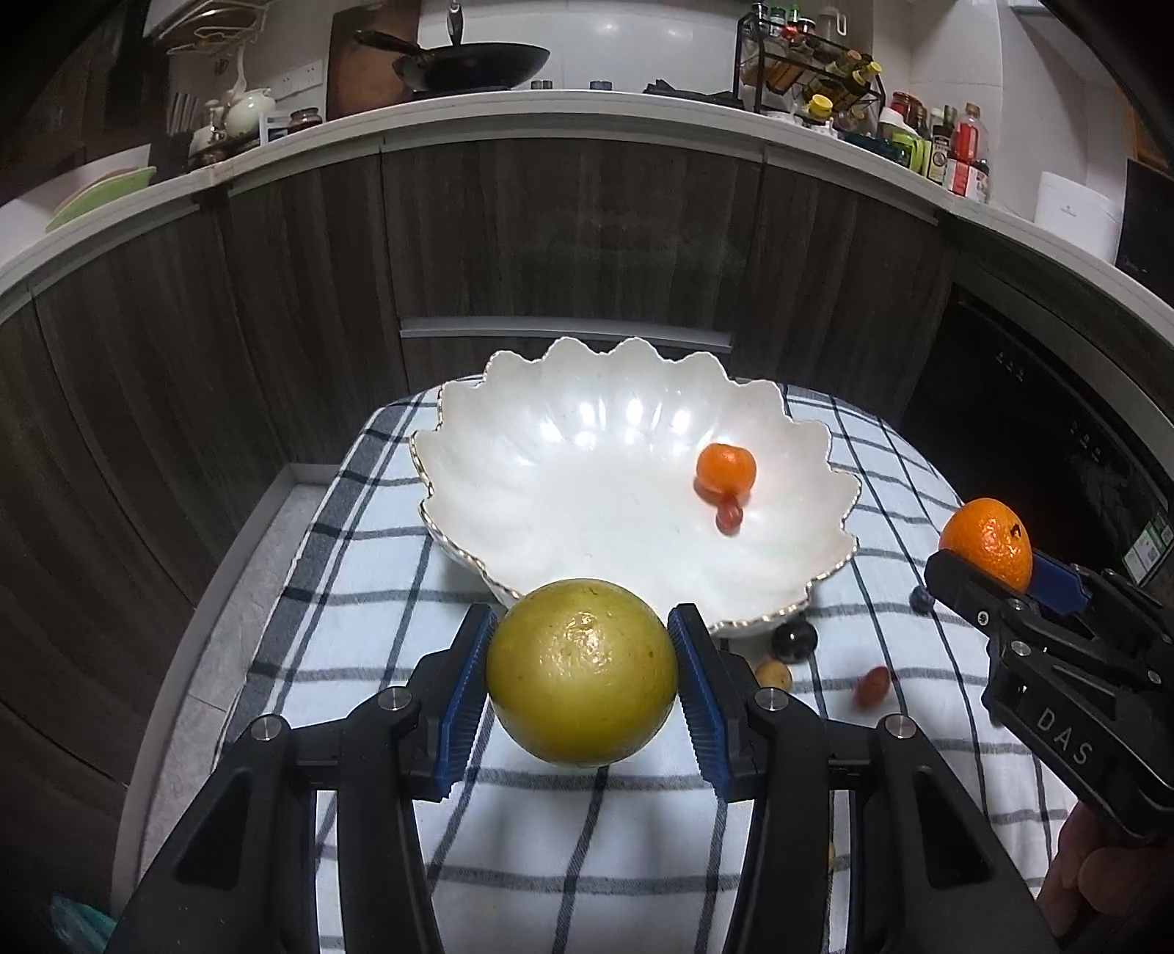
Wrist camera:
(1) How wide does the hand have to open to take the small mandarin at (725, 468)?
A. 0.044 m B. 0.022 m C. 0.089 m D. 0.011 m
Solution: A.
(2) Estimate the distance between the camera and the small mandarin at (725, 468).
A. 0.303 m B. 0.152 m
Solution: A.
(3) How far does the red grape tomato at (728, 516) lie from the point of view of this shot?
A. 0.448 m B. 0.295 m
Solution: B.
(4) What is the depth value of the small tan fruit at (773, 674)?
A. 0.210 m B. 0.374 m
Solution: A.
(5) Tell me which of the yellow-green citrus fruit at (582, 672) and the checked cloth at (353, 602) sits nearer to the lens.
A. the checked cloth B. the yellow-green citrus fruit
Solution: B.
